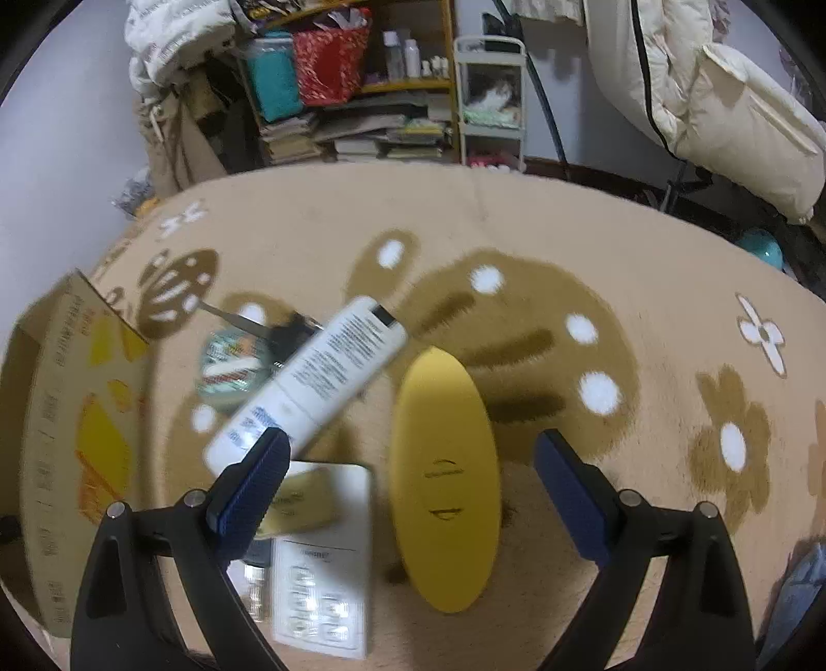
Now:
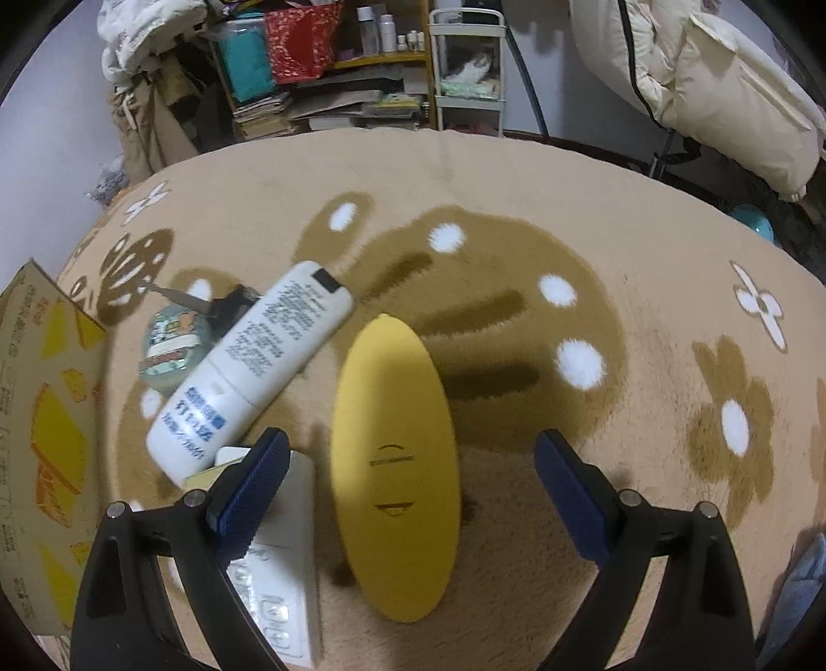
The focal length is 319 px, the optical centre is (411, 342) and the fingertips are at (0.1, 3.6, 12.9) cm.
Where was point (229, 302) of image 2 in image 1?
[289, 330]
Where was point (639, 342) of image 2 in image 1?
[650, 374]
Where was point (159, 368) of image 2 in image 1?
[220, 387]
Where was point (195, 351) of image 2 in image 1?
[258, 373]
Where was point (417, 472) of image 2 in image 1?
[465, 483]
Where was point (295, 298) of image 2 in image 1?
[356, 331]
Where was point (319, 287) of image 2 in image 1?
[378, 322]
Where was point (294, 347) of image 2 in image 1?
[356, 374]
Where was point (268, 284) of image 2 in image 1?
[326, 315]
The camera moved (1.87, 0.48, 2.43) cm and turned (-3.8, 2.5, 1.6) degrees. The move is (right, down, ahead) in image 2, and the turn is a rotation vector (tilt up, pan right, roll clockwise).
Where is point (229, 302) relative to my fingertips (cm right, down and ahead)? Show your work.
Same point in image 1: (289, 330)
Lens distortion: too large to triangulate
Depth: about 15.1 cm
Right of the camera: about -9.8 cm
Down from the camera: about -2.2 cm
Offset = (right, down, depth) - fingertips = (-9.8, -2.2, 15.1) - (0.1, 3.6, 12.9) = (-9.9, -5.8, 2.2) cm
Between the fingers? no
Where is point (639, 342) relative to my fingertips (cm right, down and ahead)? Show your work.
Same point in image 1: (650, 374)
Lens distortion: too large to triangulate
Depth: about 13.7 cm
Right of the camera: about 12.0 cm
Down from the camera: about 0.0 cm
Offset = (right, down, depth) - fingertips = (12.0, 0.0, 13.7) - (0.1, 3.6, 12.9) = (11.9, -3.6, 0.8) cm
Between the fingers? no
